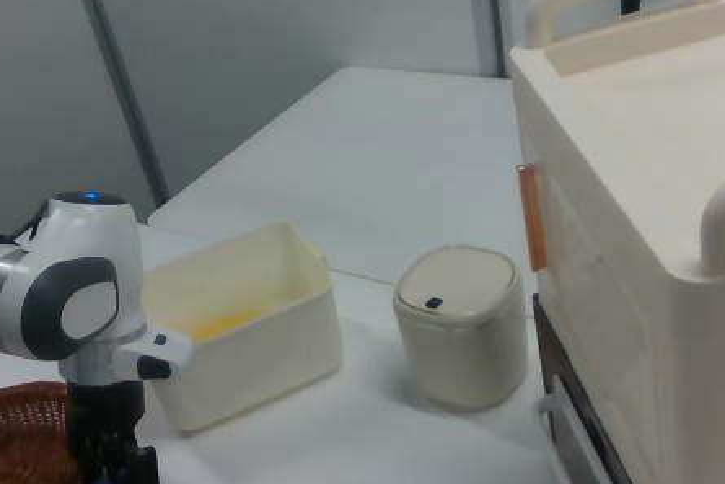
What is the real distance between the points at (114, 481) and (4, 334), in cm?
22.3
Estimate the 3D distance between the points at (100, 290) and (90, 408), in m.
0.149
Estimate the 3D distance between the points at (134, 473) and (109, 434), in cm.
4.9
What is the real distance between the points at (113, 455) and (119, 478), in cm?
2.4
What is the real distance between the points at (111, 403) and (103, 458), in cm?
6.6
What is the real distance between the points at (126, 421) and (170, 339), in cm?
9.1
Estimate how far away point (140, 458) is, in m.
0.959
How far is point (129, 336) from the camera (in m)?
0.945
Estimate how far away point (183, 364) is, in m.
0.954
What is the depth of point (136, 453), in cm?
95.9
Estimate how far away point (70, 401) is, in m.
0.970
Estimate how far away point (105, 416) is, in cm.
96.2
